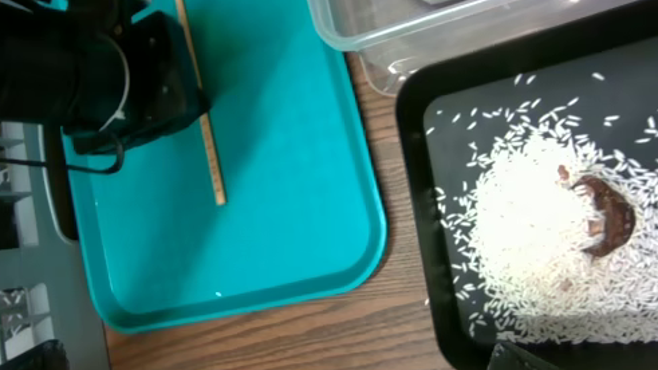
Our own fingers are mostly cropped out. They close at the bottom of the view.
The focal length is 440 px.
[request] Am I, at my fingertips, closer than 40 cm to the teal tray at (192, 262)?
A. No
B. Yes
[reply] B
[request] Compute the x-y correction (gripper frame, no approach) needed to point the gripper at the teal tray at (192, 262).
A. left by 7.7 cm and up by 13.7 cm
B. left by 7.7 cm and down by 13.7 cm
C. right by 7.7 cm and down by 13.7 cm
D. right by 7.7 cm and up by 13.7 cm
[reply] B
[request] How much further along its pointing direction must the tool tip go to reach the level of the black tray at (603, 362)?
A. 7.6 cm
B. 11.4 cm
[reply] B
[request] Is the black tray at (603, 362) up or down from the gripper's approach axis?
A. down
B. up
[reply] A
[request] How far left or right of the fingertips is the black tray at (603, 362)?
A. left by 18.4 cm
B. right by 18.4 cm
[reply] B
